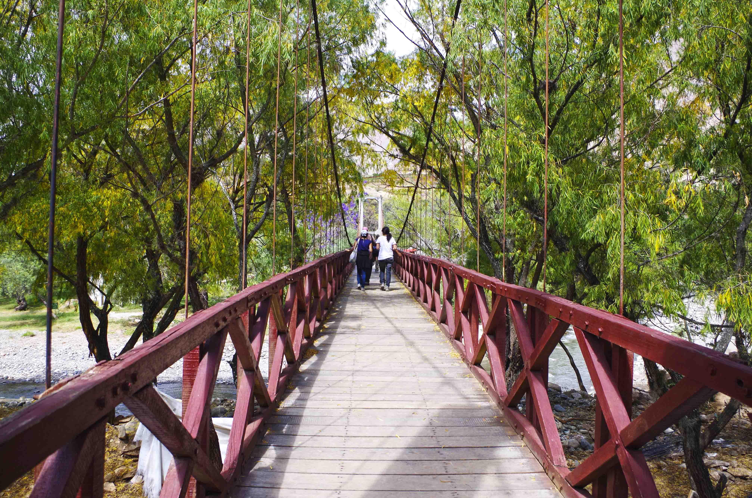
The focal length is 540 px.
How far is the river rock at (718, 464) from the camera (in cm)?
752.0
